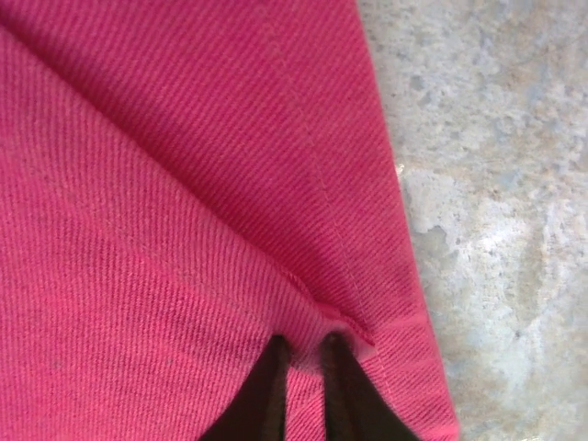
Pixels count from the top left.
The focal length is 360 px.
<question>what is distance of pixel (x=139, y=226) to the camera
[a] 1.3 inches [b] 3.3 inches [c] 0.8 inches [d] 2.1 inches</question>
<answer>[b]</answer>
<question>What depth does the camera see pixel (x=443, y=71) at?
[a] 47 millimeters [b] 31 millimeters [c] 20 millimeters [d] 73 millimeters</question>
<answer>[d]</answer>
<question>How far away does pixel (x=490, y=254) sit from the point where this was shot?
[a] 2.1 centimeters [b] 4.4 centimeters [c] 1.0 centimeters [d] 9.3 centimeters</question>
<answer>[d]</answer>
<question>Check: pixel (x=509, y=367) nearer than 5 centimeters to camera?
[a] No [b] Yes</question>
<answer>[a]</answer>
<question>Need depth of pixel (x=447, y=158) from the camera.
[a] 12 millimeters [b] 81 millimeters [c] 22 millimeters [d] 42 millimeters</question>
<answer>[b]</answer>
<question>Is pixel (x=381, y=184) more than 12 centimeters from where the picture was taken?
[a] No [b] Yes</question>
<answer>[a]</answer>
